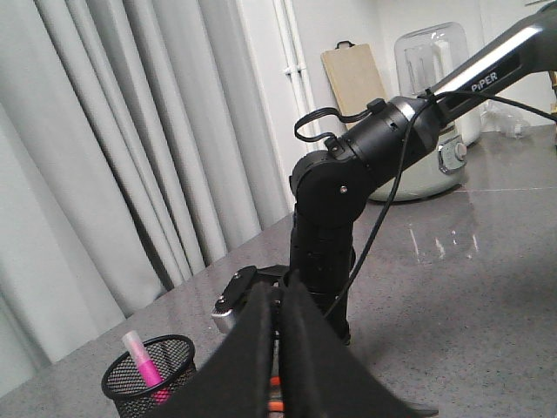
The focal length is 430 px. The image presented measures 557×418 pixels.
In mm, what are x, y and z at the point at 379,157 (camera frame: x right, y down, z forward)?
(78, -27, 334)

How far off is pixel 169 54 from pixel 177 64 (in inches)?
1.03

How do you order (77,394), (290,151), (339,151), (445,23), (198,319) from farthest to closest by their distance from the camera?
(445,23) → (290,151) → (198,319) → (77,394) → (339,151)

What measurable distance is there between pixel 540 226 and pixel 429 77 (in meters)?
0.717

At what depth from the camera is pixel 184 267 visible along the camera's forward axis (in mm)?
864

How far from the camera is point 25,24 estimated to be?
666 mm

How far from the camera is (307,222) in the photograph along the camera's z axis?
350 millimetres

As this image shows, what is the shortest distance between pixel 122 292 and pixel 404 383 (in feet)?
1.755

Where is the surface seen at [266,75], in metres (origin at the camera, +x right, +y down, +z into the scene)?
(-0.030, -0.287, 1.059)

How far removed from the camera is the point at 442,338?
0.497 m

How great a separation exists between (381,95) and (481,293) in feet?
3.144

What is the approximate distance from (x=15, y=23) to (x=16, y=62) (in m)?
0.059

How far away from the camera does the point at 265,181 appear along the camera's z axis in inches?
41.25

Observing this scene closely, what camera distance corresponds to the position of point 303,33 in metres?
1.169

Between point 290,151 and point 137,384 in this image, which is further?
point 290,151

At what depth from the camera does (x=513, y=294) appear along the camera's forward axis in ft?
1.780

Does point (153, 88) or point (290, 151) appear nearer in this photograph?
point (153, 88)

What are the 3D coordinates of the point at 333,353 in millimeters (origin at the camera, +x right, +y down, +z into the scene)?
(10, 30, 79)

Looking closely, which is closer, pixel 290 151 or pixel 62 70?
pixel 62 70

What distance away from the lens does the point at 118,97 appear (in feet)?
2.523

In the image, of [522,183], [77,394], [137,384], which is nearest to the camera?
[137,384]

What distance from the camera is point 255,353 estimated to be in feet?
0.255

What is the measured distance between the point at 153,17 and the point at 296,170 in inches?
24.16
